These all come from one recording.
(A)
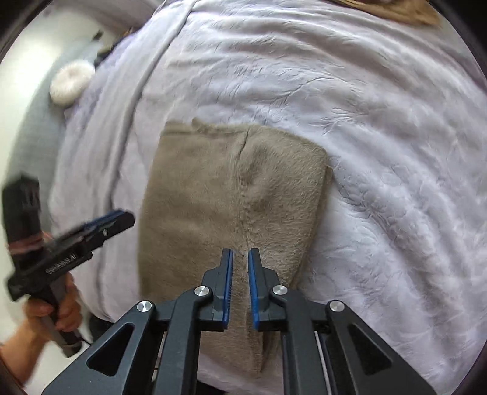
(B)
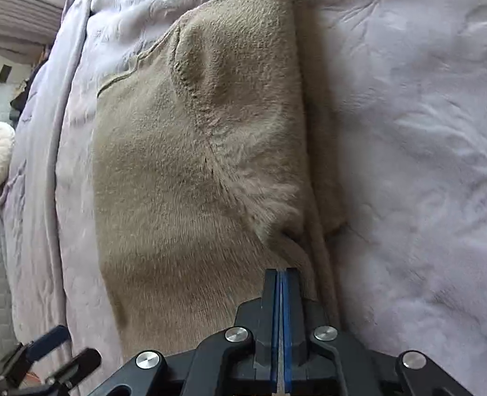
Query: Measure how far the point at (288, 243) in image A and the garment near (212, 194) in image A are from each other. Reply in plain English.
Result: Looks like 7.3 cm.
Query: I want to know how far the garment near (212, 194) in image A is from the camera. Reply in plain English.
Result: It's roughly 15.5 cm from the lens.
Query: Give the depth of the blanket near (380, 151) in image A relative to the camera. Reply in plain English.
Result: About 14.8 cm from the camera.
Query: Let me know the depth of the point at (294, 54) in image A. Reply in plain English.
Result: Roughly 19.7 cm from the viewpoint.
